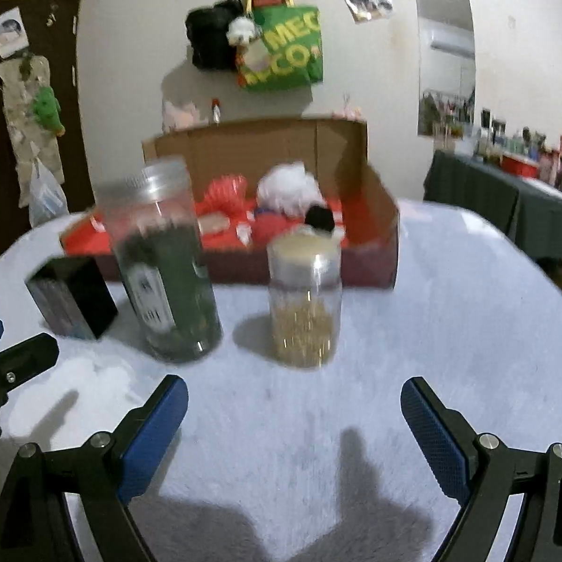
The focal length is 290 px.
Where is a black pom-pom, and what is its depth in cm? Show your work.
Position in the image: (319, 217)
Edge pixels: (306, 213), (334, 222)
Size in pixels = √((334 - 306)² + (222 - 213)²) = 29 px
True size ≈ 3.4 cm
Depth = focal length · true size / size in pixels = 290 · 3.4 / 29 = 34.0 cm
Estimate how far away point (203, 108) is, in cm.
107.9
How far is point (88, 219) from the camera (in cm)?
29.2
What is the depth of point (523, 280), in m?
0.257
